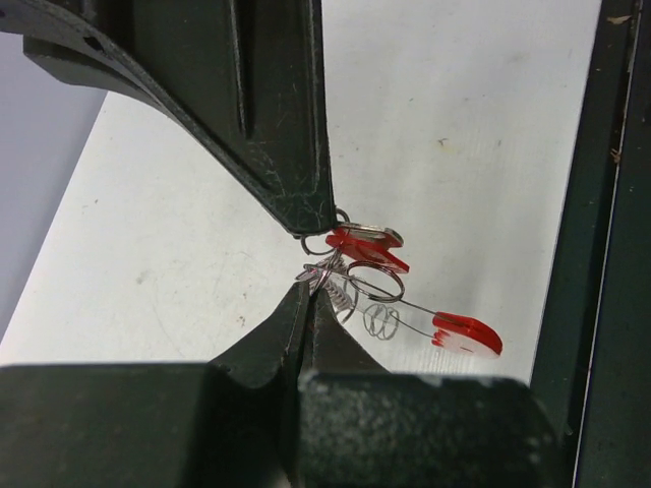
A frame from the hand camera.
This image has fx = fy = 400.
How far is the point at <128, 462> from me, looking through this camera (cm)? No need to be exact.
3 cm

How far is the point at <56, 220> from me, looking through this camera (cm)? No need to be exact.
63 cm

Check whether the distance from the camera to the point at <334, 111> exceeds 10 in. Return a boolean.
true

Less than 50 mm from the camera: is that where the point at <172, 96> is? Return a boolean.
false

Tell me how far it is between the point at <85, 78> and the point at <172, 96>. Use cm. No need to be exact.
5 cm

